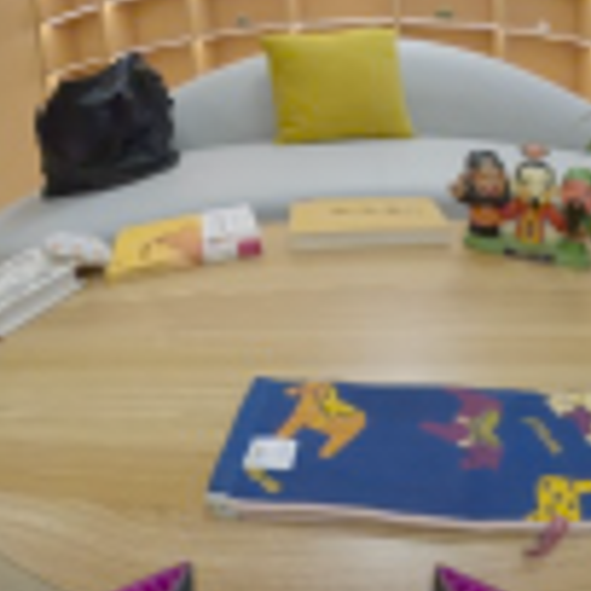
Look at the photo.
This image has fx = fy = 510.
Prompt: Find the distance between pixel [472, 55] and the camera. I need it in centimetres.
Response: 148.6

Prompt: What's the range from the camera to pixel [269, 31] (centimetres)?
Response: 272.2

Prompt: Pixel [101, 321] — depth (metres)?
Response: 0.545

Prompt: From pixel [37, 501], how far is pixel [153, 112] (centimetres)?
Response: 113.9

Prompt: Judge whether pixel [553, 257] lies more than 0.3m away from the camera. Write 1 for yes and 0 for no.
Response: 1

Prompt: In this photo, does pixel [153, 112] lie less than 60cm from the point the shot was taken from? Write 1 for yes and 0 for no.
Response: 0

